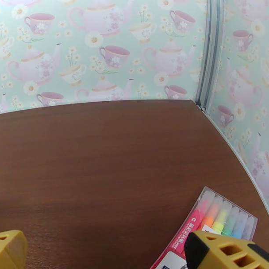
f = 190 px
[request] What is the Euclidean distance from the gripper fingertips to the highlighter pack at pixel (210, 223)?
[reply] 14.2 centimeters
